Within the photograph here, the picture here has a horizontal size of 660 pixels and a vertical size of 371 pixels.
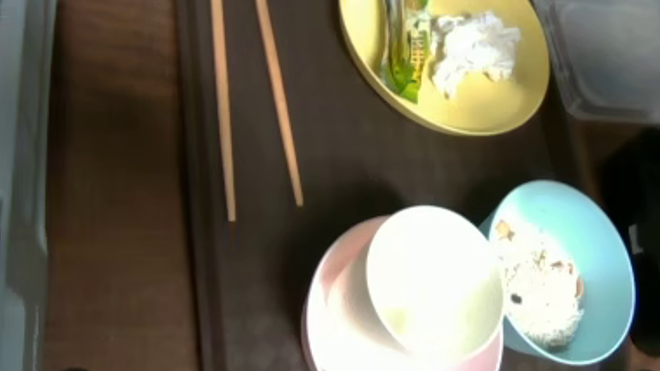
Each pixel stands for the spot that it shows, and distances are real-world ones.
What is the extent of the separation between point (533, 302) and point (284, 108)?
21.3 cm

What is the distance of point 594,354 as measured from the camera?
1.153 ft

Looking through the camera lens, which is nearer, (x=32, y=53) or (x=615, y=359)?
(x=32, y=53)

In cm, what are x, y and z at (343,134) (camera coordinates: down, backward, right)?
(-3.4, -38.2, 1.0)

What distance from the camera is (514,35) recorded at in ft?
1.432

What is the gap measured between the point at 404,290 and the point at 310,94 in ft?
0.557

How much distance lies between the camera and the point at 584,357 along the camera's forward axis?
0.351 metres

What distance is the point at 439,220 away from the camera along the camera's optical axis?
0.282 metres

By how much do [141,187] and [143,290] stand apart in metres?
0.058

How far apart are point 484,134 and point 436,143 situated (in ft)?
0.116

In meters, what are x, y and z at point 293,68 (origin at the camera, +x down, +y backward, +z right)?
(-0.078, -0.385, -0.024)

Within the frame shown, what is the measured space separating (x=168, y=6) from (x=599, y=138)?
362 mm

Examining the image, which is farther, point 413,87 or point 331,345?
point 413,87

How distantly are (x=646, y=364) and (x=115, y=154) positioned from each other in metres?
0.406

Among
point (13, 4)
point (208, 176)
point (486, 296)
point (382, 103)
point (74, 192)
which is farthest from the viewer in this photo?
point (382, 103)

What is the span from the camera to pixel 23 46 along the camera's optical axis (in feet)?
0.759

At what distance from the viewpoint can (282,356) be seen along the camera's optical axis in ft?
1.043

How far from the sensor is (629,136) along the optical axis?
1.622 feet

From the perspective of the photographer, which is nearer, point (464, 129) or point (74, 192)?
point (74, 192)

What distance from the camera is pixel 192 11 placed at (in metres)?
0.372

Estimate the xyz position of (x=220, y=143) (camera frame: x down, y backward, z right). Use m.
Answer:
(-0.025, -0.346, -0.066)

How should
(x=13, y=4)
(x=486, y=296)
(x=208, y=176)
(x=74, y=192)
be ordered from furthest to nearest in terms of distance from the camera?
(x=208, y=176), (x=74, y=192), (x=486, y=296), (x=13, y=4)

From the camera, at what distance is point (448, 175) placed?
1.326 ft
